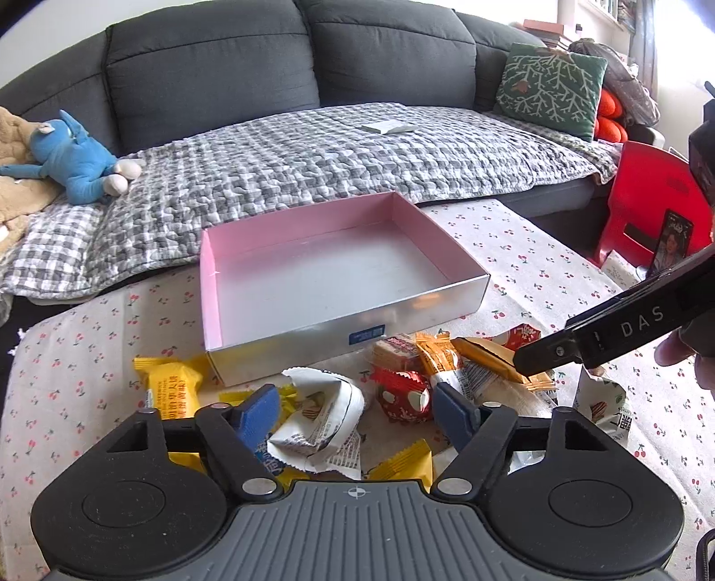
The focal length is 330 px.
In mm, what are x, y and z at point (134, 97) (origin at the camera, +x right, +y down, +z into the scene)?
(-557, -527, 563)

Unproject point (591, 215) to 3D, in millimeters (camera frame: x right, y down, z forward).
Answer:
(679, -274, 771)

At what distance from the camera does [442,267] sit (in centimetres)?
36.2

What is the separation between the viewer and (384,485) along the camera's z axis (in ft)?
0.203

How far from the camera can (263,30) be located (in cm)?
64.8

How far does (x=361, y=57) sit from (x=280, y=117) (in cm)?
32.8

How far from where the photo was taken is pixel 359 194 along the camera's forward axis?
1.451 feet

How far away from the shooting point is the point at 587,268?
392mm

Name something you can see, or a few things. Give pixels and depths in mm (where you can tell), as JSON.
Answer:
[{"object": "shallow box", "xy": [349, 333], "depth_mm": 268}, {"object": "green cushion", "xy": [554, 90], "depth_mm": 792}, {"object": "red sweet", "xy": [402, 398], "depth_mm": 210}, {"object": "blue plush toy", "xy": [76, 161]}, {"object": "white crumpled wrapper", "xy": [320, 416], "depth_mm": 195}, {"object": "red chair", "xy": [648, 197]}]

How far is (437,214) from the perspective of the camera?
1.559 feet

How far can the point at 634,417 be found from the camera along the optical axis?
219 millimetres

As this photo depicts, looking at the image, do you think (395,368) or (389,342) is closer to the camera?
(395,368)

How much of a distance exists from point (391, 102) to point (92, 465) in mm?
1048

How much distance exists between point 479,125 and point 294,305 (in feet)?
2.355

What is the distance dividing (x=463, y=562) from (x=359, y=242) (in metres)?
0.389

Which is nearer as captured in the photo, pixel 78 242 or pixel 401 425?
pixel 401 425

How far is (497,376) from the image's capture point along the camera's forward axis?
0.224 m

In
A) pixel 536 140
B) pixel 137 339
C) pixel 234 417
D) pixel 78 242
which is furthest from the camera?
pixel 536 140
